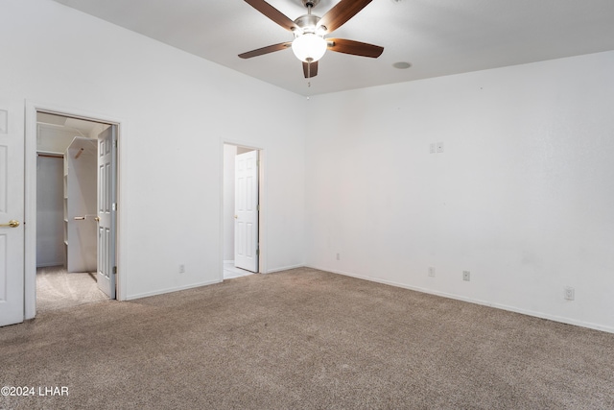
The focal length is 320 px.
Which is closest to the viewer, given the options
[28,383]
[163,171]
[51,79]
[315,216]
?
[28,383]

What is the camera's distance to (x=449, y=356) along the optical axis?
2541 millimetres

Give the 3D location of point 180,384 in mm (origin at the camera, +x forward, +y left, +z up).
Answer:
(2092, 813, -1156)

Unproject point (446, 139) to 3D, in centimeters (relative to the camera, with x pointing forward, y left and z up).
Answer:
(428, -184, 86)

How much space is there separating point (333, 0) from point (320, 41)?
66 cm

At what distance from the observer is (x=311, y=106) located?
577 centimetres

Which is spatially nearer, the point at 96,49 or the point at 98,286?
the point at 96,49

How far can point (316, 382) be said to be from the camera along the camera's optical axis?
84.4 inches

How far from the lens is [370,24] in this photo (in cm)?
317

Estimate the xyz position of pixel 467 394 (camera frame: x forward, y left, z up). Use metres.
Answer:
(2.05, -1.02, -1.20)

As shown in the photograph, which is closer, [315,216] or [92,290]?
[92,290]

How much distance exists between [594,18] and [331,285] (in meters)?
3.93

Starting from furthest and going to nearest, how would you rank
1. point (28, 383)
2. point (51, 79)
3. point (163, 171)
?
1. point (163, 171)
2. point (51, 79)
3. point (28, 383)

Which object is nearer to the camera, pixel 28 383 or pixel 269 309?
pixel 28 383

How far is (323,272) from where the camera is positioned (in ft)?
17.8

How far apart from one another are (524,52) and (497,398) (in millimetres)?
3412

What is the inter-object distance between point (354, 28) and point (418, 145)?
191 centimetres

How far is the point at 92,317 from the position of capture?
126 inches

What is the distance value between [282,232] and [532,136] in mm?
3706

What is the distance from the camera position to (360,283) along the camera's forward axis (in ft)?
15.6

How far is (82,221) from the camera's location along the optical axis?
5.27 m

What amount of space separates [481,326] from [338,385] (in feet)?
6.10

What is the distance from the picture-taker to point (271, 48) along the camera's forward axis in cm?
287
